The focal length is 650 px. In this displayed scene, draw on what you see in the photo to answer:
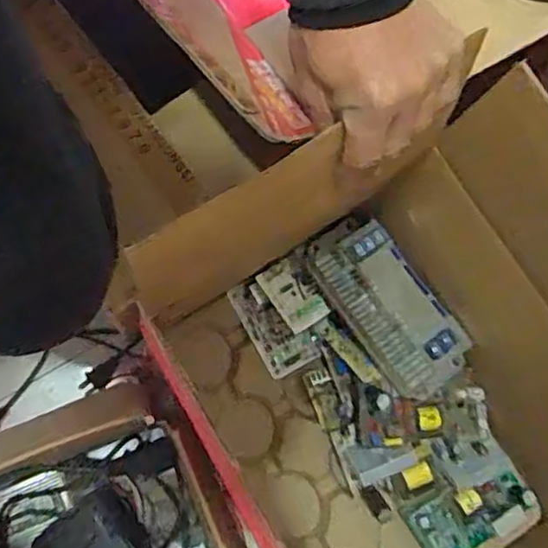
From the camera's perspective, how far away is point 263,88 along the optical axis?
49.9 centimetres

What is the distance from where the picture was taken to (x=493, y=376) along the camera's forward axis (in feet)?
2.244

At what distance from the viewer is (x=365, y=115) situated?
38.2 centimetres

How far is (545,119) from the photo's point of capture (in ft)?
1.426

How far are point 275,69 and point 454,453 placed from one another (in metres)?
0.433

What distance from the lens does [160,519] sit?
695 mm

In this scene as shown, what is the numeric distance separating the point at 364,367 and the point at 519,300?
166 millimetres

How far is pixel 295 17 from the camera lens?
39.9cm

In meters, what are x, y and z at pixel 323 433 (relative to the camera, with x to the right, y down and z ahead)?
(0.046, 0.168, 0.767)

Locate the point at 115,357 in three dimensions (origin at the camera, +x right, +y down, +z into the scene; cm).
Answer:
(-18.8, 9.4, 75.9)

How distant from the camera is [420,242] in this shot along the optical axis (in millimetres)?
667

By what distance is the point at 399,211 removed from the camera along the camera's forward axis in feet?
2.197

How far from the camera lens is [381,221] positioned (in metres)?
0.697

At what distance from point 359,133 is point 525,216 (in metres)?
0.169

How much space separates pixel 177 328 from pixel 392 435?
25.4 cm

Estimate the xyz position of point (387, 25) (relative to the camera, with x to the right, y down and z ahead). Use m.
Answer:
(0.064, -0.146, 0.382)

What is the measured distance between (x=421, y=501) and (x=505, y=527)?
0.080 meters
